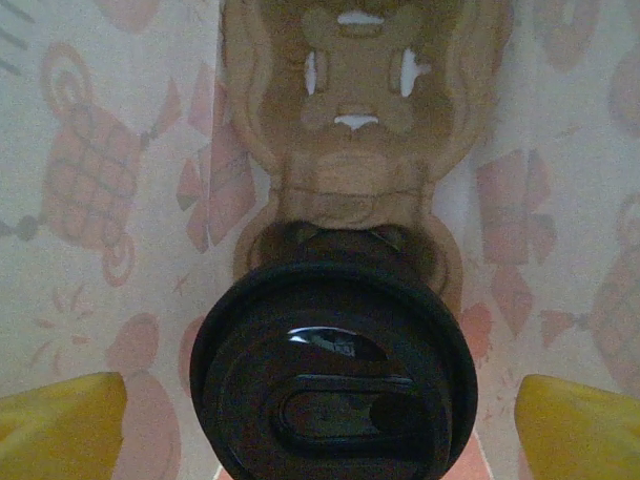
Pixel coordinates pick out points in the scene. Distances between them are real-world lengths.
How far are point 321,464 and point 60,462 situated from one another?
0.184 feet

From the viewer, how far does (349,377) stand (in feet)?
0.315

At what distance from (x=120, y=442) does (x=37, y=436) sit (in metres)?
0.029

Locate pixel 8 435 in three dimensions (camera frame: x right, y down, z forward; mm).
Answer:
(-50, 31, 65)

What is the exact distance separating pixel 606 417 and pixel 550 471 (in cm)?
2.0

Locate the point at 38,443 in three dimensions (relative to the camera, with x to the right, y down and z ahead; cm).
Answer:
(-4.5, 3.3, 6.6)

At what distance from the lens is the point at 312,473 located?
100 mm

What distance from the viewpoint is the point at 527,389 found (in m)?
0.090

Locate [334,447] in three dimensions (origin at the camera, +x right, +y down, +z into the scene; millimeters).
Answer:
(4, 51, 99)

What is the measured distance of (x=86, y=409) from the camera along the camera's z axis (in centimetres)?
7.8

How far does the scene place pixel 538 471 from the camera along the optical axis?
0.086 m

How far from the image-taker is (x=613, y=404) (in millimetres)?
74

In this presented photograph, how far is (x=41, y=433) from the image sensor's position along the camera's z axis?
2.63 inches

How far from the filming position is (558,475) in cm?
7.8

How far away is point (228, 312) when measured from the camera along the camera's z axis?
0.108 meters
